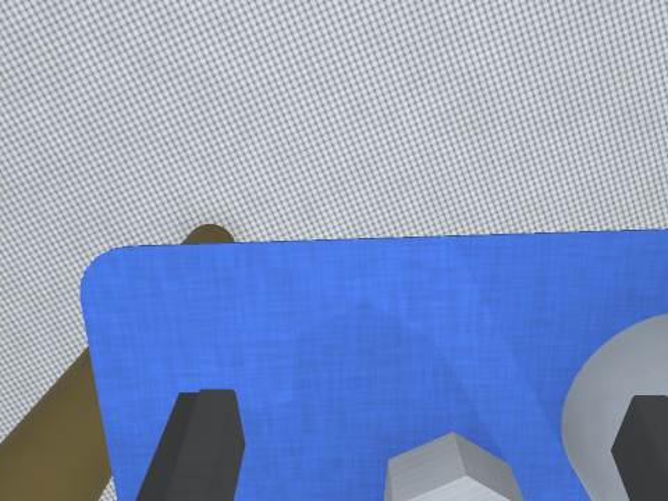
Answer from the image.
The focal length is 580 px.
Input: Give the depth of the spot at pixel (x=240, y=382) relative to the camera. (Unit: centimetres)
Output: 17.3 centimetres
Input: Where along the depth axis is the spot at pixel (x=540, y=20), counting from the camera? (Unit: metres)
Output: 0.949 metres
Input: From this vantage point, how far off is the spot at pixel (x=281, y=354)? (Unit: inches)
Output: 6.7 inches
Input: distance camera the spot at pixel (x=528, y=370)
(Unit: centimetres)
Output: 17.1 centimetres
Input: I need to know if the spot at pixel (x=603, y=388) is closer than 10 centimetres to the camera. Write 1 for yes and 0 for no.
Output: 0
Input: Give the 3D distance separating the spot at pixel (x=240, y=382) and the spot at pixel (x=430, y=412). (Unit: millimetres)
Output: 58 millimetres
